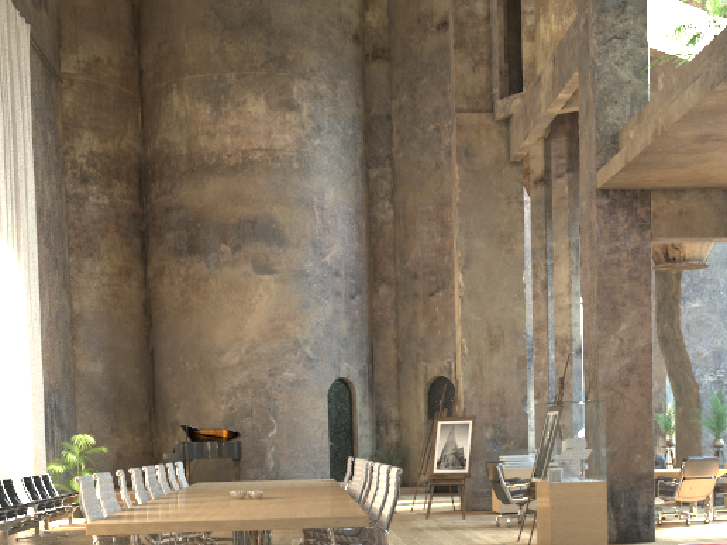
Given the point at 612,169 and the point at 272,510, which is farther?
the point at 612,169

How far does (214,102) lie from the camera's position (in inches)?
1081

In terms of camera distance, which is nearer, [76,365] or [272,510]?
[272,510]

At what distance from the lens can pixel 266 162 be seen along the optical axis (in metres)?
27.2

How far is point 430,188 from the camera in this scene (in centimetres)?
2809

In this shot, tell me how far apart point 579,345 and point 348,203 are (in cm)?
956

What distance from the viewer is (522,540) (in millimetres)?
14030

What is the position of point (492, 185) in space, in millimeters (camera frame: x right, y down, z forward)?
(2113, -1387, 20800)

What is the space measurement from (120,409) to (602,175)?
16308 millimetres

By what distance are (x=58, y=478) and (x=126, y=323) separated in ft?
15.0

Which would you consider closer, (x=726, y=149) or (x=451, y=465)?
(x=726, y=149)

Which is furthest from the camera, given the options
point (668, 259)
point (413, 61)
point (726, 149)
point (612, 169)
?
point (413, 61)

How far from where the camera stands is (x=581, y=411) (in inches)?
2082

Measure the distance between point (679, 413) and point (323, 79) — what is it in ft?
37.3

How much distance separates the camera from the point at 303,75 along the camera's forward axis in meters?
27.8

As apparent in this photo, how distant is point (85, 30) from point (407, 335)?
9.34m

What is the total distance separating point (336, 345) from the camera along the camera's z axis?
27.4m

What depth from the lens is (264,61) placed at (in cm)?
2753

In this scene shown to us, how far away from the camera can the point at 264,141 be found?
2729 centimetres

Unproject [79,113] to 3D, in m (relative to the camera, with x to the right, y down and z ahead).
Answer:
(-5.93, -3.22, 27.59)

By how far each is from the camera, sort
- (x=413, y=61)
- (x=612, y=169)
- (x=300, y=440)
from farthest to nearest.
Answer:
(x=413, y=61), (x=300, y=440), (x=612, y=169)

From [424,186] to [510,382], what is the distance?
8.69 m

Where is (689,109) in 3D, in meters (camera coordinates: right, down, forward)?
(2.69, -1.32, 10.54)
